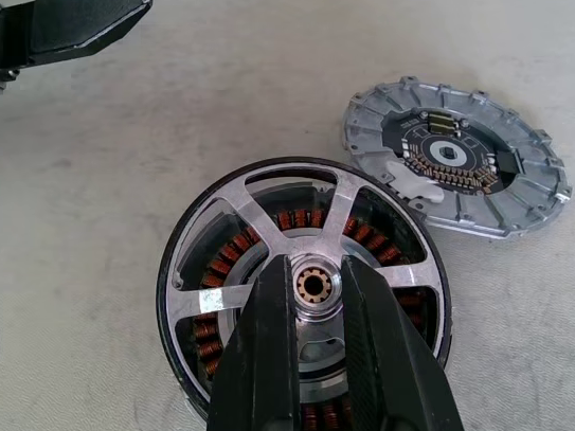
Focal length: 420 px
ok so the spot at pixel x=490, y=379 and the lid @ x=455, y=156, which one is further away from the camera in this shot The lid @ x=455, y=156
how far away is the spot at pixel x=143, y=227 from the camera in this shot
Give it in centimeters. Around 18.4cm
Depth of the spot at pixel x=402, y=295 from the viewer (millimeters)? Around 115mm
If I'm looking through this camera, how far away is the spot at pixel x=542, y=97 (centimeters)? Around 20.0cm
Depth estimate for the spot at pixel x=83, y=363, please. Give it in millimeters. Around 156mm
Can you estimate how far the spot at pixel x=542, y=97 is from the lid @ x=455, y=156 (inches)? Around 2.8in
